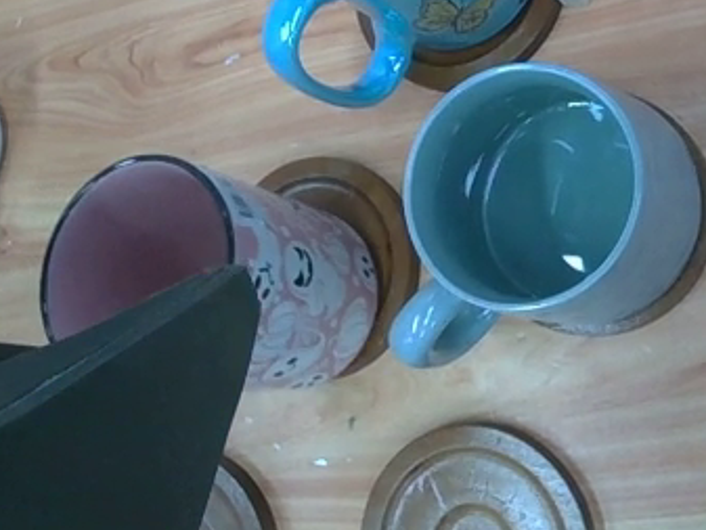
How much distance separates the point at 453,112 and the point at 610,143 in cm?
8.3

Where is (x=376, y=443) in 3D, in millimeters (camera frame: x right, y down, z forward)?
(13, 84, 444)

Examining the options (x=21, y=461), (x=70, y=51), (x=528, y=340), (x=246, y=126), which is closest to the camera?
(x=21, y=461)

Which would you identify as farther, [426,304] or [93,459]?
[426,304]

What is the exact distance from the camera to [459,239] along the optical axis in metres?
0.365

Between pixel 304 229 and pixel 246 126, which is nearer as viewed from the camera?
pixel 304 229

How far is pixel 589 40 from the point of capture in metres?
0.401

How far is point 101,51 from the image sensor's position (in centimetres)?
55.5

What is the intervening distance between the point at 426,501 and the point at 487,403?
0.168 feet

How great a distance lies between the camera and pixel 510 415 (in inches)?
16.16

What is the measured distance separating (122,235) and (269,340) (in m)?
0.069

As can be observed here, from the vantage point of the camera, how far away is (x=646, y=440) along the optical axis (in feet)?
1.238

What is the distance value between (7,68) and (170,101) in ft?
0.430

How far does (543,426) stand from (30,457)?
13.00 inches

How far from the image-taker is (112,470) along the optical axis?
0.113m

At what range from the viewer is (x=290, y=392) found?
471mm

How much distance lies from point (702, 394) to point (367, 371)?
161mm

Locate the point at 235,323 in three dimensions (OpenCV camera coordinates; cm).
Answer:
(-1.7, 0.9, 15.0)

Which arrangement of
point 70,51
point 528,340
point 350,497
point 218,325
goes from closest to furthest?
point 218,325 → point 528,340 → point 350,497 → point 70,51

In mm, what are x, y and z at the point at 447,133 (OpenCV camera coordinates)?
(37, -50, 343)

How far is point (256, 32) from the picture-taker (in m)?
0.499

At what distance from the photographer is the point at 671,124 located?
0.357 meters

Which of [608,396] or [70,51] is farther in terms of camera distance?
[70,51]
